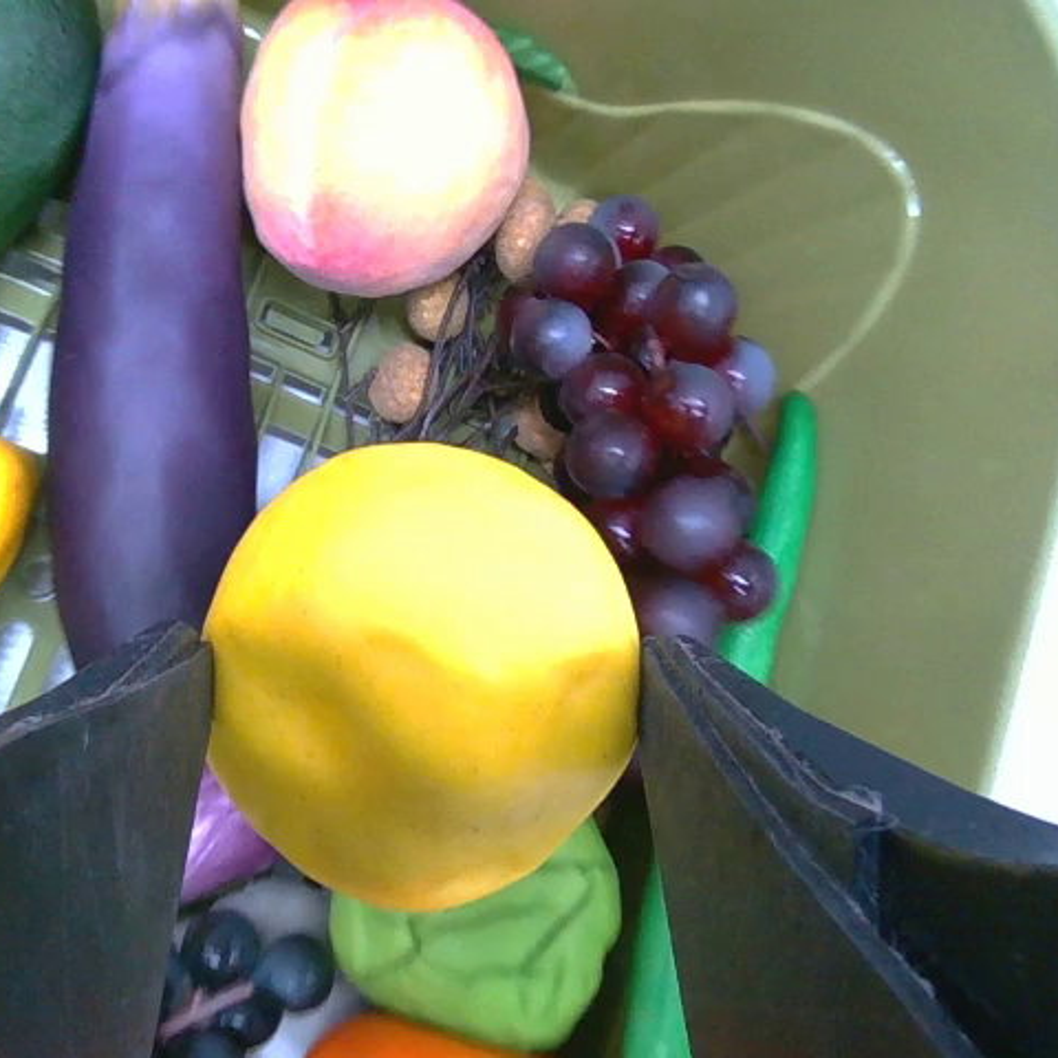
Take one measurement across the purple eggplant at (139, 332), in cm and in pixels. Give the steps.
Actual size ≈ 4.3 cm
Edges: (58, 332), (247, 332)
Apparent size = 247 - 58 = 189 px
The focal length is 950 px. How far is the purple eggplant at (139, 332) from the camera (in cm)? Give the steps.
Distance = focal length × actual size / apparent size = 950 × 4.3 / 189 = 21.6 cm
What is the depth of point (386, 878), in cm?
13.9
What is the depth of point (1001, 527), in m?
0.195
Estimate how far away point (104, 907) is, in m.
0.099
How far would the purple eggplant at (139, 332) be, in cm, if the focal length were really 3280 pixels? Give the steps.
Distance = focal length × actual size / apparent size = 3280 × 4.3 / 189 = 74.6 cm
